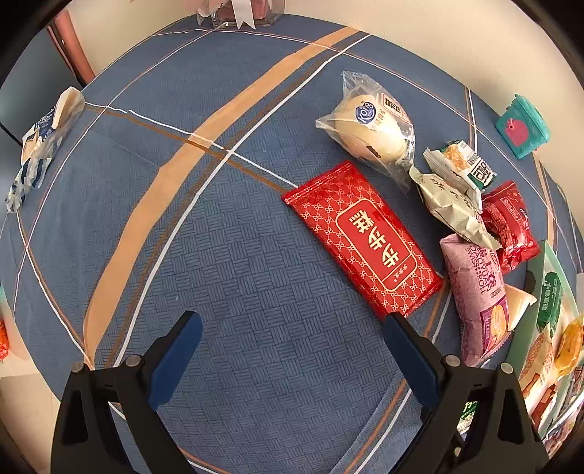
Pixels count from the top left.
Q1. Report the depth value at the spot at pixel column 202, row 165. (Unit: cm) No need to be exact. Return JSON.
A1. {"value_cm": 15}

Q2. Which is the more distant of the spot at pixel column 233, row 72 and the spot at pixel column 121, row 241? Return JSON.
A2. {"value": "spot at pixel column 233, row 72"}

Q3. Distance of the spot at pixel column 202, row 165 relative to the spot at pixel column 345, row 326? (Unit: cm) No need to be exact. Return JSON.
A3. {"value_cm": 15}

